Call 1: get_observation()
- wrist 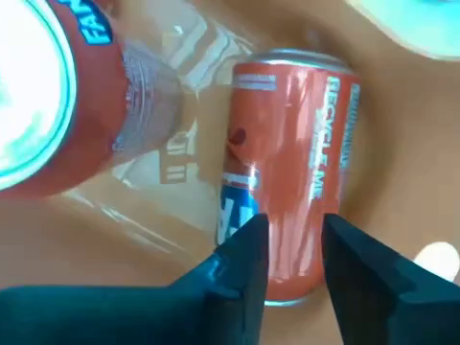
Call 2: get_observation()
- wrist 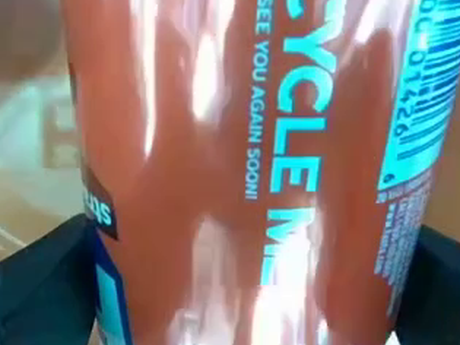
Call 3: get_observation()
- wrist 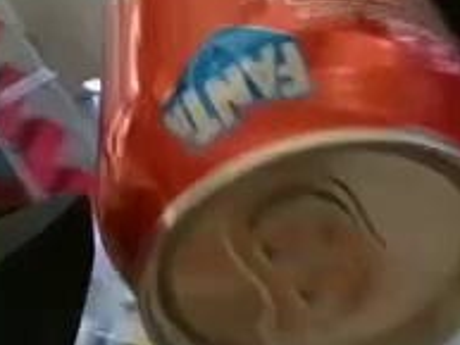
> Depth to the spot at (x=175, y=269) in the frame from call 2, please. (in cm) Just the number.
7.4
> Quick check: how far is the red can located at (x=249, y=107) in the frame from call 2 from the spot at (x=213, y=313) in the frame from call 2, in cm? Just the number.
3.4
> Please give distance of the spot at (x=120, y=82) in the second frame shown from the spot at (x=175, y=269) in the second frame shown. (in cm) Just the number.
3.0
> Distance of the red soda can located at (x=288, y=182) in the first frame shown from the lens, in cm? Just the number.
12.9
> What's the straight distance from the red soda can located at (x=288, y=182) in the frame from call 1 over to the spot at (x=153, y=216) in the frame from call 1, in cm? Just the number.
11.2
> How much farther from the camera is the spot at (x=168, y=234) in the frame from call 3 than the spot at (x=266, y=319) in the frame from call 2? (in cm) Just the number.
3.1
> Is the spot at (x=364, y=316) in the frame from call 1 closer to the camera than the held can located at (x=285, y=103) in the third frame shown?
yes
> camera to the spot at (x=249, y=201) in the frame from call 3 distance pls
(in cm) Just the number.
10.5
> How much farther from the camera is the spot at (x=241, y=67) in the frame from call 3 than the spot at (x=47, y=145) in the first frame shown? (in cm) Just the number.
3.1
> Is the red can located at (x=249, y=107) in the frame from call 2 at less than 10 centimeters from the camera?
yes
